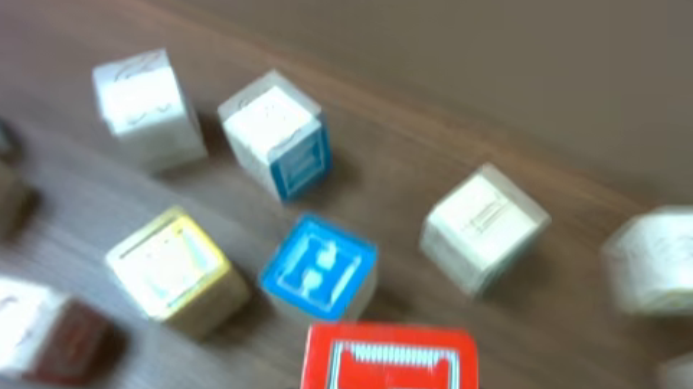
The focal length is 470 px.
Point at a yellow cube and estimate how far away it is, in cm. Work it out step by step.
Position in the image: (180, 280)
Endpoints: (139, 229), (217, 325)
Size in pixels = sqrt((217 - 139)**2 + (325 - 229)**2) = 124 px
True size ~ 4.6 cm
Depth = focal length * true size / size in pixels = 470 * 4.6 / 124 = 17.4 cm
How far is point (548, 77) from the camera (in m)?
0.190
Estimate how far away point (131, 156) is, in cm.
20.6
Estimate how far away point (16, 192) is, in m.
0.204
